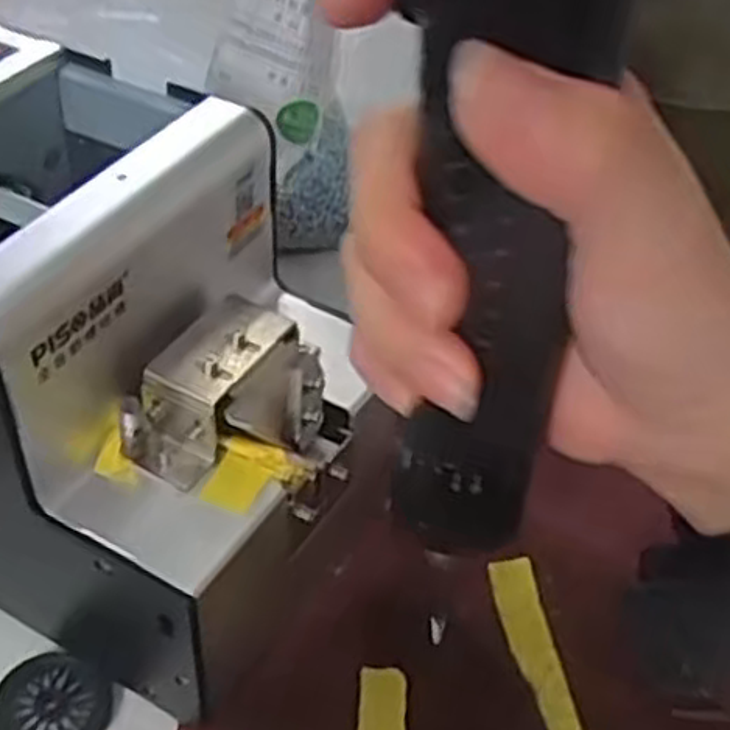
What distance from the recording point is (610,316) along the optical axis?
0.654 feet

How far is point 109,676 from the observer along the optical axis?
0.323m

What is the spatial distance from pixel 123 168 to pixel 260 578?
14.0 cm

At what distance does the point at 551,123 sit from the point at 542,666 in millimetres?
223

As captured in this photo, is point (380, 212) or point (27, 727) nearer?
point (380, 212)

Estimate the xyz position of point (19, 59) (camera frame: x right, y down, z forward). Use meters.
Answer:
(-0.116, -0.102, 0.339)

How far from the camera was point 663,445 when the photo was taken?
23.3cm

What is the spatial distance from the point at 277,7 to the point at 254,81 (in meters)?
0.033

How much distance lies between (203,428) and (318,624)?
0.088m

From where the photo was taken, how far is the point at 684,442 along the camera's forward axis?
0.758ft

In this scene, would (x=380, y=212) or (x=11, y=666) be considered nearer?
(x=380, y=212)

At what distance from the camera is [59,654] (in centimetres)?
32.9

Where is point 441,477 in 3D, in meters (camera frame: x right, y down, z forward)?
(0.017, 0.026, 0.233)

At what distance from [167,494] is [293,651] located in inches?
2.98

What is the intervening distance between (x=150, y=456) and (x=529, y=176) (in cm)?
16.3

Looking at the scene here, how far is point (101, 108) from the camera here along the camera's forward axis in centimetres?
34.6

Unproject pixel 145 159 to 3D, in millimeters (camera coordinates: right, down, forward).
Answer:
(-64, -59, 293)

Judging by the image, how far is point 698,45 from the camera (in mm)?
1157

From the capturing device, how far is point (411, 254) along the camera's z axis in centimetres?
19.9

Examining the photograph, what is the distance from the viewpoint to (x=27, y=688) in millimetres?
321
